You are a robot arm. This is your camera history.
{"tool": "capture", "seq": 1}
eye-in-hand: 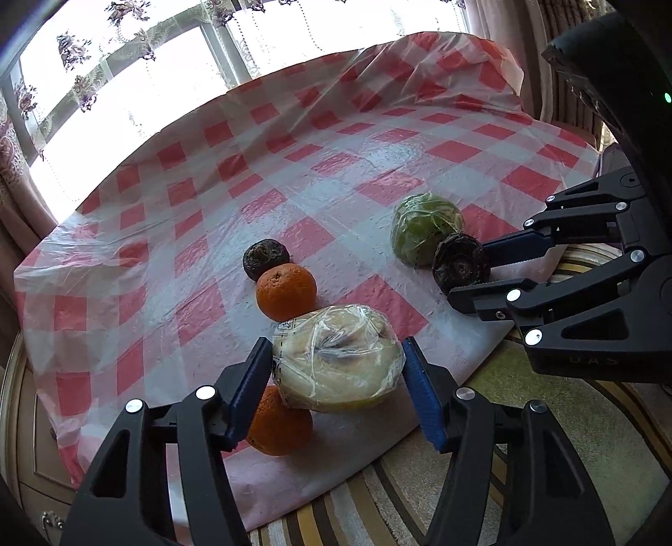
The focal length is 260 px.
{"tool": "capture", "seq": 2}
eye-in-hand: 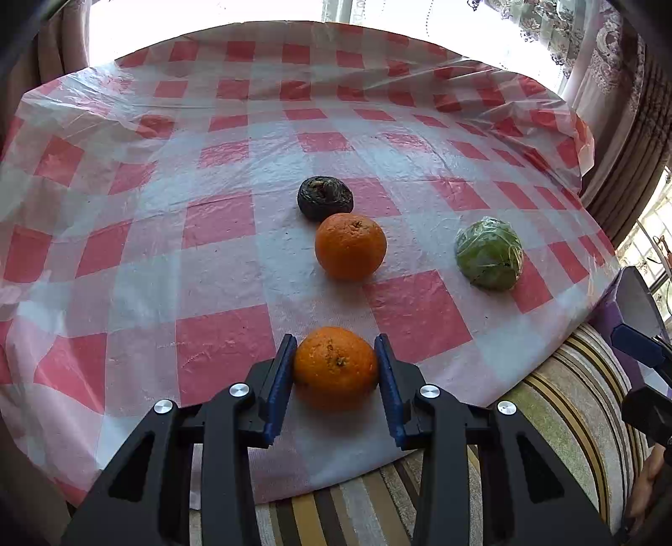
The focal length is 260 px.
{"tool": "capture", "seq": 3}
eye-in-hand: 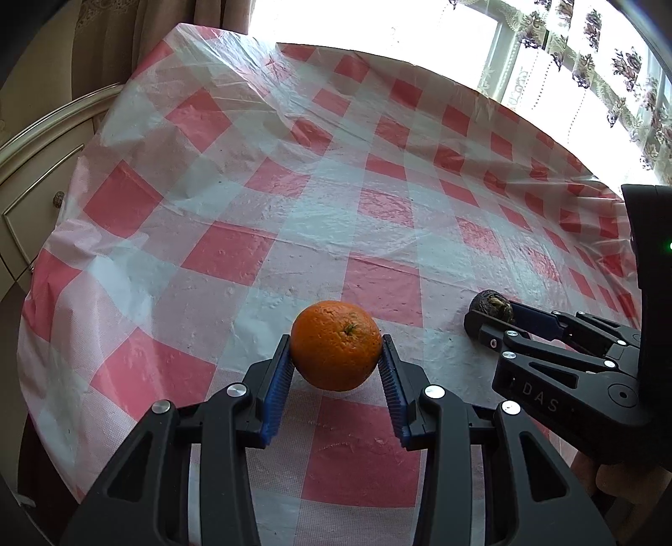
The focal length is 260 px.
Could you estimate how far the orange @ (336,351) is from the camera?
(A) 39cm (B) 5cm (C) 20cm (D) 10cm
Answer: (D) 10cm
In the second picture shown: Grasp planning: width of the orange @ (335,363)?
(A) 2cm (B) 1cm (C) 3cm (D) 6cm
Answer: (C) 3cm
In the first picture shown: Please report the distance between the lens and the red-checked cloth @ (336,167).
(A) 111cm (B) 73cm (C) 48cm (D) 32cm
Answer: (D) 32cm
